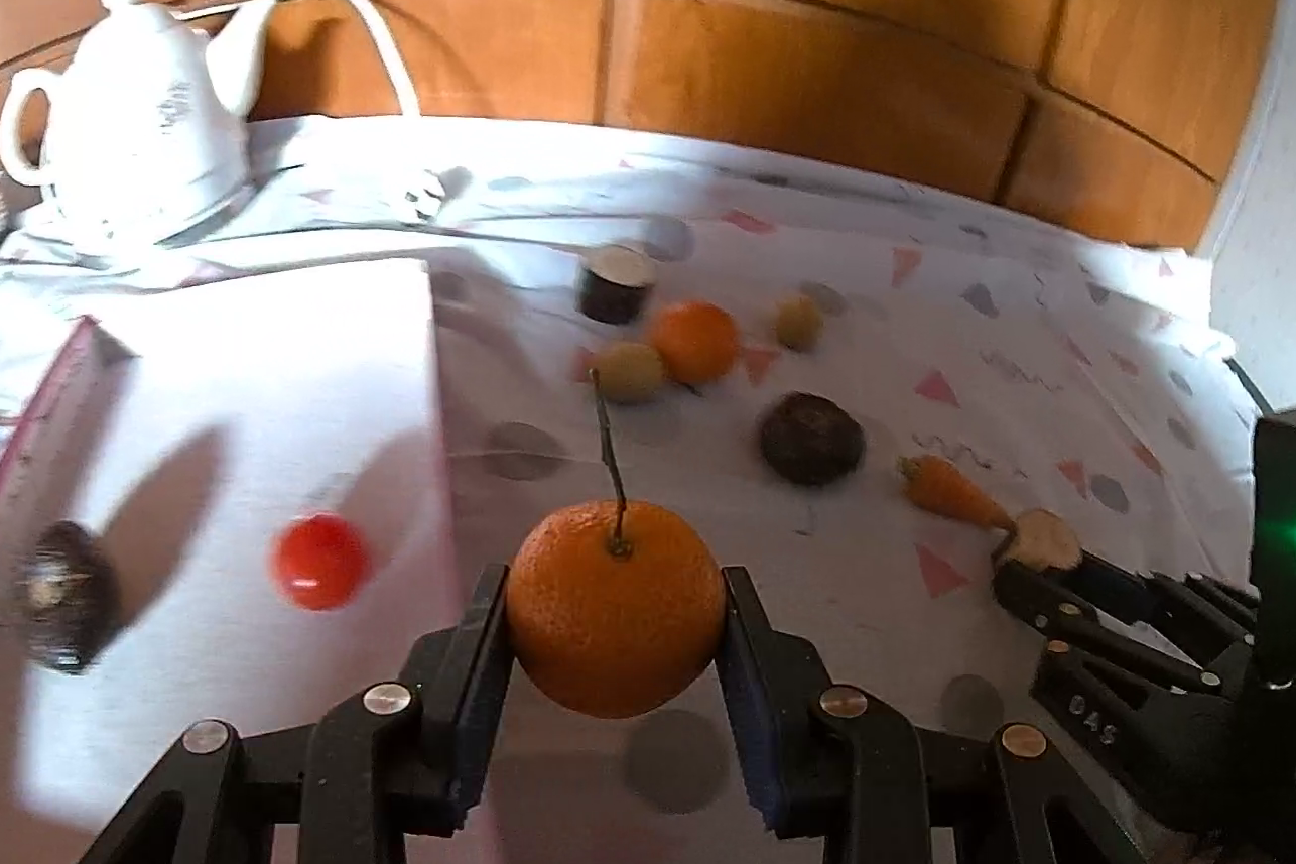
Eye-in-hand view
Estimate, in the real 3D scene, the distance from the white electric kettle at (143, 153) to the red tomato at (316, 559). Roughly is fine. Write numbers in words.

Thirty-two centimetres.

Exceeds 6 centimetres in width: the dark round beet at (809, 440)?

No.

